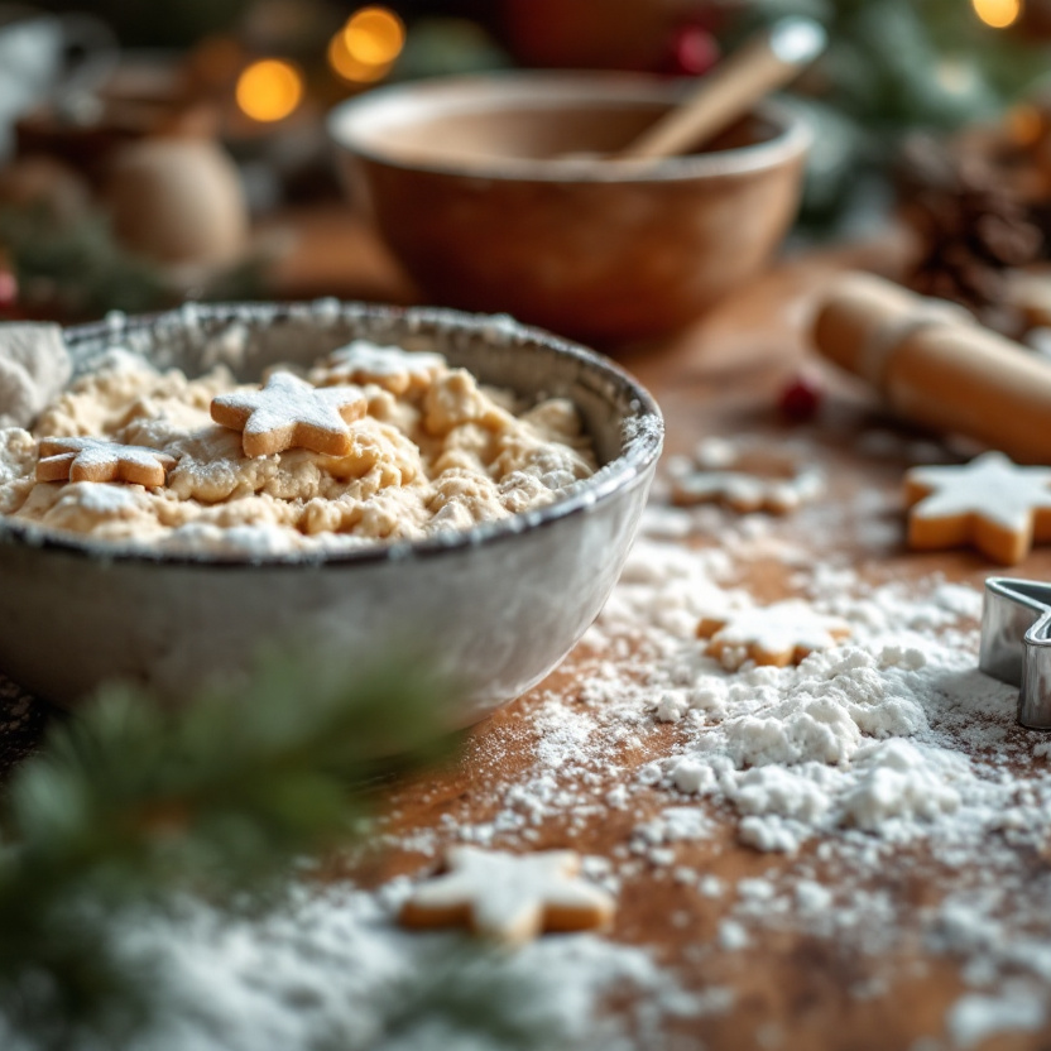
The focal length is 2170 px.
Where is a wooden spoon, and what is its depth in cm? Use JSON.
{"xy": [733, 90], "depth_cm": 93.8}
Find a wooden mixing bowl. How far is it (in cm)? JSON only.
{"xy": [561, 201], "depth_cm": 85.6}
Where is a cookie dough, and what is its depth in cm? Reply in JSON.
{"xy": [291, 490], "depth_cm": 61.4}
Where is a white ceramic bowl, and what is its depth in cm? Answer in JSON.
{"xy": [320, 595], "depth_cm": 55.0}
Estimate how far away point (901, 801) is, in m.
0.589
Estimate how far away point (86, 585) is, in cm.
55.1
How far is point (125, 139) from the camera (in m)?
0.987
